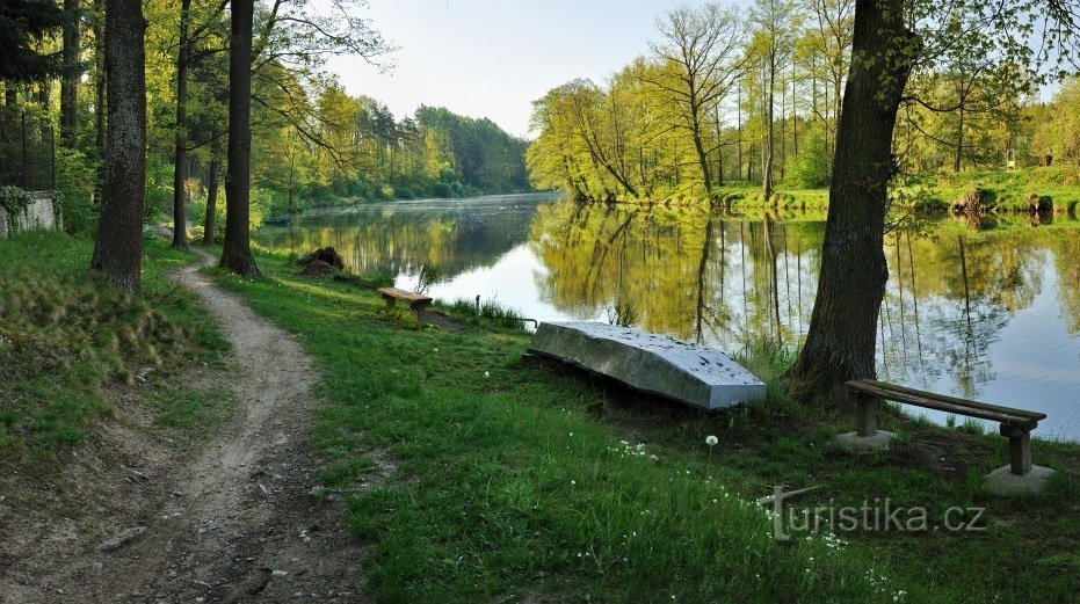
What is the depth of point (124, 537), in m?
4.895
